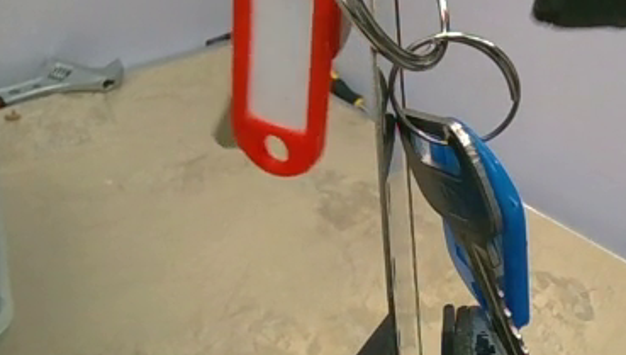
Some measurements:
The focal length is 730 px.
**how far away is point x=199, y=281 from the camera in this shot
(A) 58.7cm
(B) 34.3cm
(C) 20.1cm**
(A)

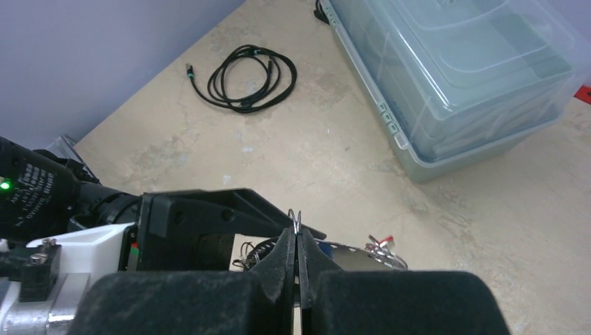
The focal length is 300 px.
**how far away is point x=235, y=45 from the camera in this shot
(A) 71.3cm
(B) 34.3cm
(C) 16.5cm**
(A)

